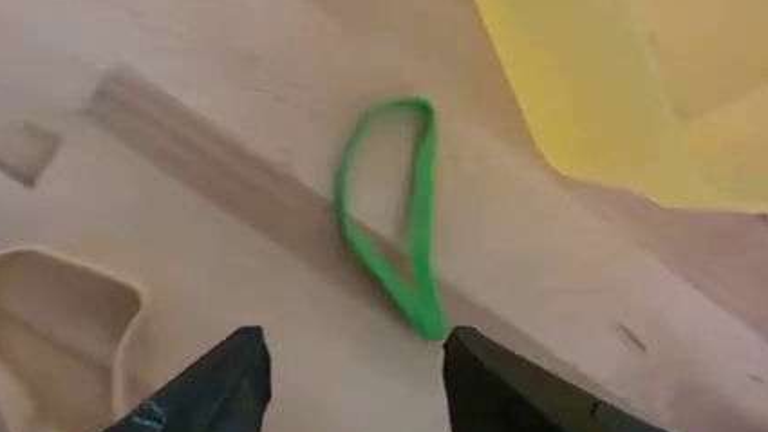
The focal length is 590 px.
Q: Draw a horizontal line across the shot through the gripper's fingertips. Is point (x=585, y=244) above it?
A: Yes
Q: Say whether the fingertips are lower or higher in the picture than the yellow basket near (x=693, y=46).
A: Lower
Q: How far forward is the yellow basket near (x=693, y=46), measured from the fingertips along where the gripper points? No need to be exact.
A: 4 inches
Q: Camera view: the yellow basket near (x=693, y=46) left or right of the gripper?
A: Right
